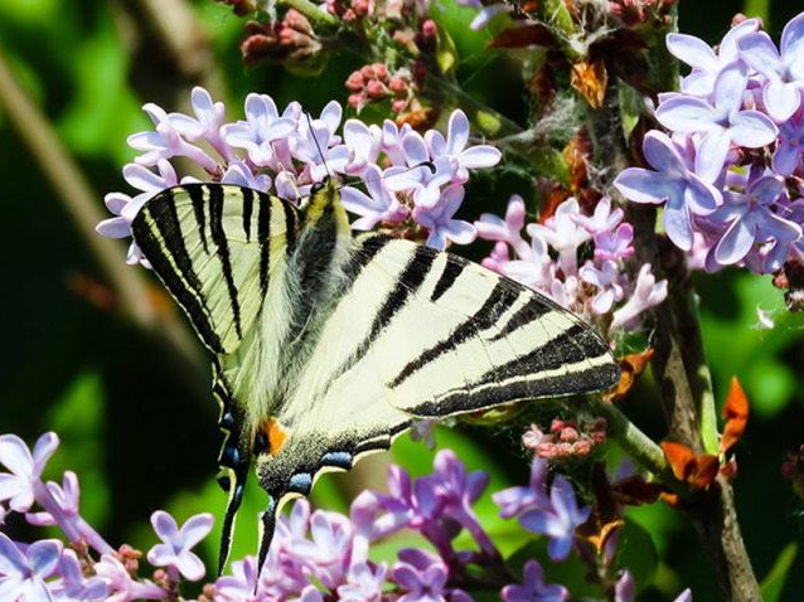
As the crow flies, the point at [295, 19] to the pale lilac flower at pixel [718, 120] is 6.8 cm.
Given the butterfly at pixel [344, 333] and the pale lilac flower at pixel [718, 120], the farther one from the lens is the butterfly.
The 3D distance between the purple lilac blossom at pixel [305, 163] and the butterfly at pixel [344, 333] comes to 2.9 cm.
